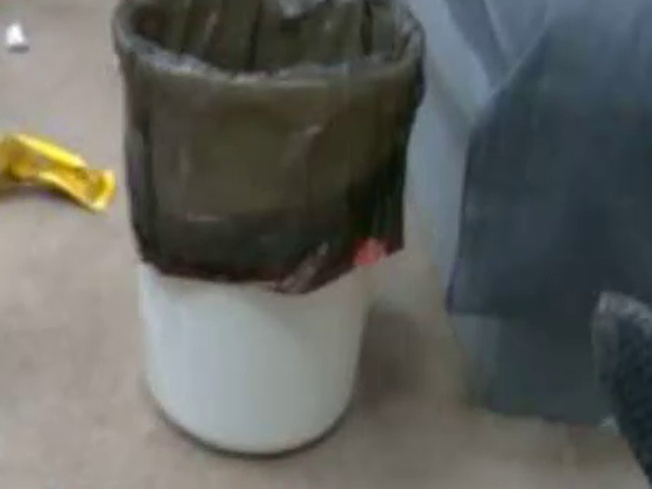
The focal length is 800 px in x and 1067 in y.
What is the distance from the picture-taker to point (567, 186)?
2.114ft

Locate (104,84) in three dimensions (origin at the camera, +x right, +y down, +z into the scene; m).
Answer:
(-0.373, -0.202, 1.331)

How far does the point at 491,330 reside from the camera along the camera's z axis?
752 mm

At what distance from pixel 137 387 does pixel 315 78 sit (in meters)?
0.301

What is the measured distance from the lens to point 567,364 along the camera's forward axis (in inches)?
29.35

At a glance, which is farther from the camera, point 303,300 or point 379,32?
point 379,32

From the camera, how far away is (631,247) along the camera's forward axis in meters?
0.665

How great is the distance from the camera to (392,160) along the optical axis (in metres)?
0.626

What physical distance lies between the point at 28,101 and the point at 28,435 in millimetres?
681

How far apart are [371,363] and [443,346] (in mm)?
82

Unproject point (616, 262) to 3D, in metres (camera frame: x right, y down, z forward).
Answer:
(0.222, 0.012, 0.668)

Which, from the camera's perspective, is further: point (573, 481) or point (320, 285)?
point (573, 481)

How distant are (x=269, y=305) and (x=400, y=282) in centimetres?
33.4

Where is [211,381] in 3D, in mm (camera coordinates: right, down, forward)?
(-94, 84, 649)

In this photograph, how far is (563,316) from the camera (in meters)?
0.685

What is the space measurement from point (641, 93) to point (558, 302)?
13.2cm

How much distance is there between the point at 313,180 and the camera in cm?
58.4

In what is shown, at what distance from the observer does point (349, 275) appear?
2.086ft

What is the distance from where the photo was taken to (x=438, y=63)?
0.851 meters

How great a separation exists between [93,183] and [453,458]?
536mm
